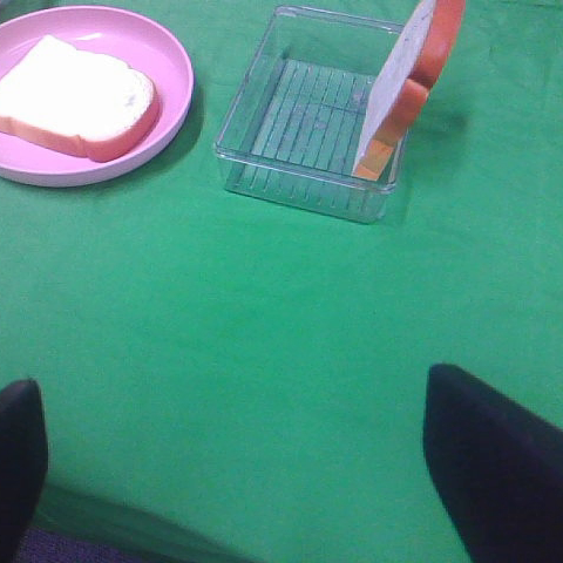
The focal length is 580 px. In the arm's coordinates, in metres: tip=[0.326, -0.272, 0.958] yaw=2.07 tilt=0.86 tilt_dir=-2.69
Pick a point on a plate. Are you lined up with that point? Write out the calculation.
Plate: at (174, 59)
Where the gripper would land, going straight down: (194, 517)
Offset right in the image ≈ -0.023 m
Offset up in the image ≈ 0.365 m
Image right, in the arm's axes = (cos(yaw), sin(yaw)) = (cos(2.07), sin(2.07)) = (-0.479, 0.878)
Image up, in the arm's axes = (-sin(yaw), cos(yaw)) = (-0.878, -0.479)
Move = offset right × image right + offset up × image up = -0.023 × (-0.479, 0.878) + 0.365 × (-0.878, -0.479) = (-0.309, -0.195) m
New position = tip + move = (0.326, -0.272) + (-0.309, -0.195) = (0.017, -0.467) m
Length of the move = √((-0.309)² + (-0.195)²) = 0.365 m
Lined up (within 0.02 m)? 0.365 ≥ 0.02, so no
